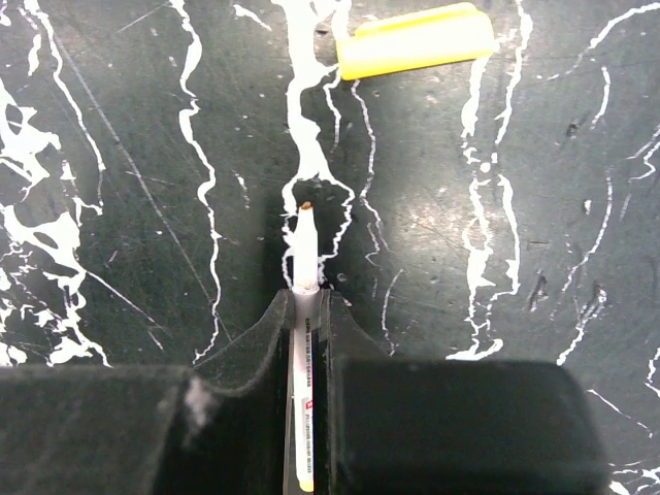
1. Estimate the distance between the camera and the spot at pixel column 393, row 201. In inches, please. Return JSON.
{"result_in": 5.4}
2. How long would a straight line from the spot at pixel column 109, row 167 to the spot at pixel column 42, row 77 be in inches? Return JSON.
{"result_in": 1.3}
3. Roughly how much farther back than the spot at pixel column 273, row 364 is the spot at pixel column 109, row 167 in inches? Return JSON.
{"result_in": 2.3}
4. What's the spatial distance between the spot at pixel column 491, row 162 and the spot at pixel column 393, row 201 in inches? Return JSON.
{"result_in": 1.3}
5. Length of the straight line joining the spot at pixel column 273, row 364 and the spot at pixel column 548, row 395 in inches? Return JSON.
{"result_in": 2.2}
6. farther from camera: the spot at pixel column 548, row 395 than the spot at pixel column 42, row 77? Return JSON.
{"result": false}
